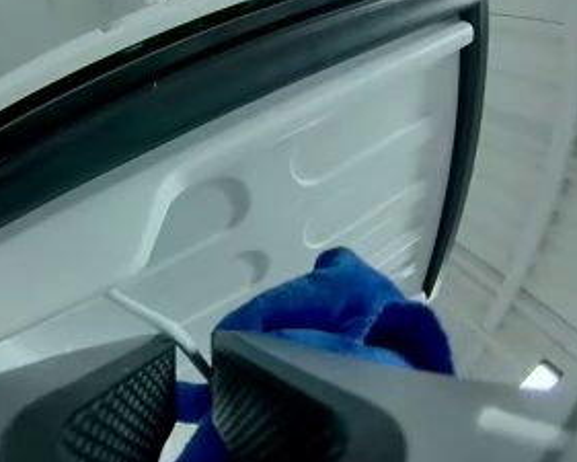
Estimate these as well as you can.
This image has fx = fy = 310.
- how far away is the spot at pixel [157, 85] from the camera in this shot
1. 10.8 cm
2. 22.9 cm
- 1
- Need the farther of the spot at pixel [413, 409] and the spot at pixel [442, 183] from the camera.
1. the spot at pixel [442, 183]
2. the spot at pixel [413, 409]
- 1
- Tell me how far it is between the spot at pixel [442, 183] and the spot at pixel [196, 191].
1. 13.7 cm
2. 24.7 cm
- 2
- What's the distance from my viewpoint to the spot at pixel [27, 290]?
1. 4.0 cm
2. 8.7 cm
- 2
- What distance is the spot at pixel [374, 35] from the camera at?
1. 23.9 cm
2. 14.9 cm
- 2
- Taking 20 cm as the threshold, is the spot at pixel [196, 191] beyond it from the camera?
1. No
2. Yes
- 1
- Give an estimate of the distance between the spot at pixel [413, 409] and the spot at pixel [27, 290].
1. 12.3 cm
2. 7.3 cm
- 1
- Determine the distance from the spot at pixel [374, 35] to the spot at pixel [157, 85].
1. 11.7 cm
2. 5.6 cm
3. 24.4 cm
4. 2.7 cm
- 1
